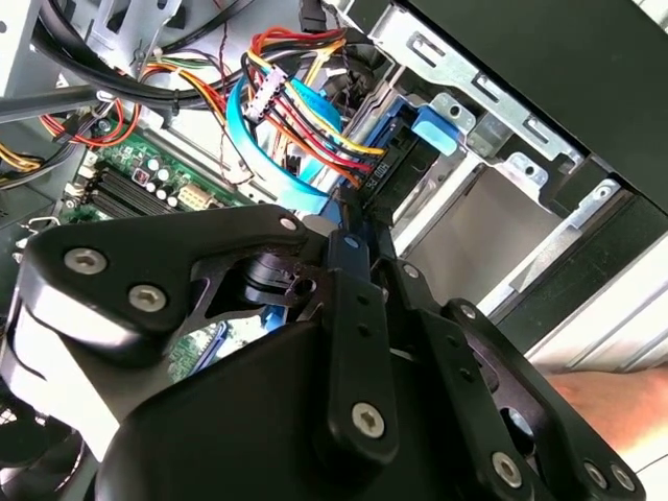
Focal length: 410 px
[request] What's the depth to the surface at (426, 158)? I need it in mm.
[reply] The camera is 161 millimetres from the surface at (426, 158).
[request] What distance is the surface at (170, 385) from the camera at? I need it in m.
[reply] The depth is 0.065 metres.
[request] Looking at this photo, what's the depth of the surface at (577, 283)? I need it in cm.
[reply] Depth: 15.4 centimetres.
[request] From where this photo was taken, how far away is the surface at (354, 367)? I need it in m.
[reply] Close to 0.072 metres.
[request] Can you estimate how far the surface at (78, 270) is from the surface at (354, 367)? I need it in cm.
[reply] Straight line: 4.9 centimetres.
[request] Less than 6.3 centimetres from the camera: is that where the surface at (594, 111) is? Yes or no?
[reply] no
